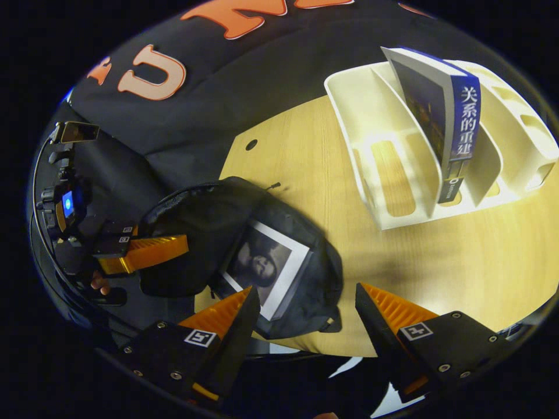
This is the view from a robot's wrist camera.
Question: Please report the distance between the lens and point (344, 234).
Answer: approximately 29.6 cm

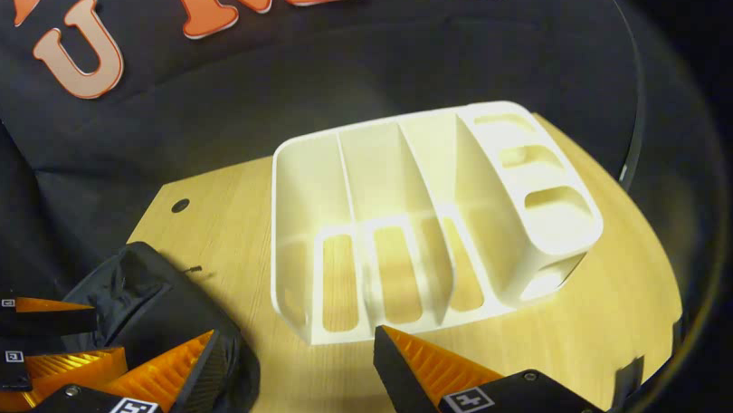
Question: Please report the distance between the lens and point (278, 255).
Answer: approximately 27.0 cm

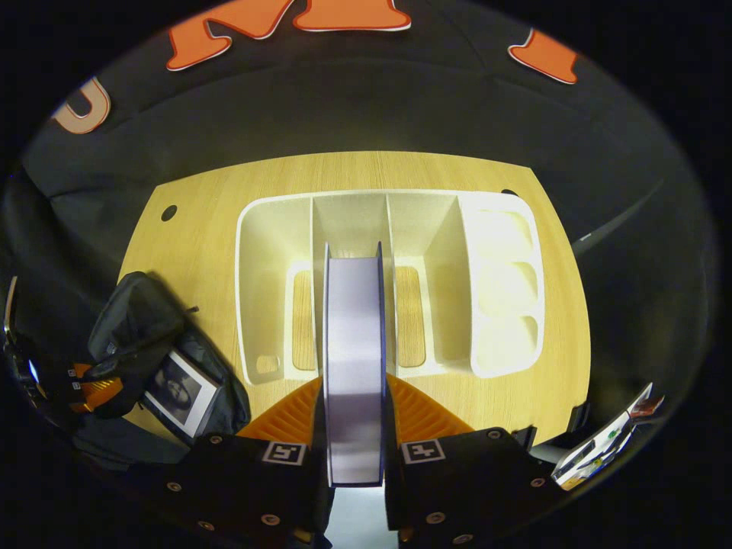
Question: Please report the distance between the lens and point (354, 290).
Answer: approximately 15.7 cm

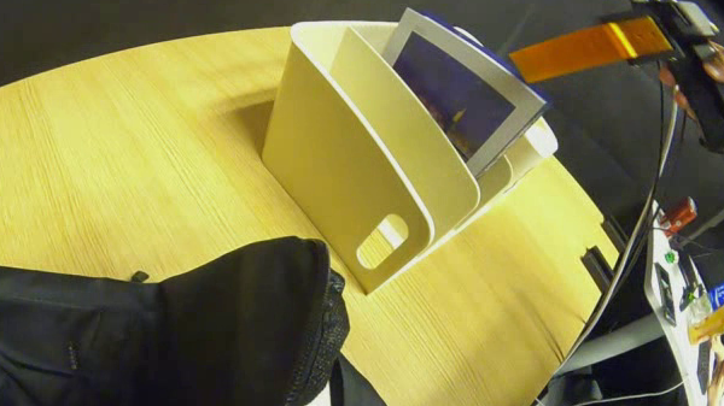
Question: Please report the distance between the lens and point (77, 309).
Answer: approximately 22.2 cm

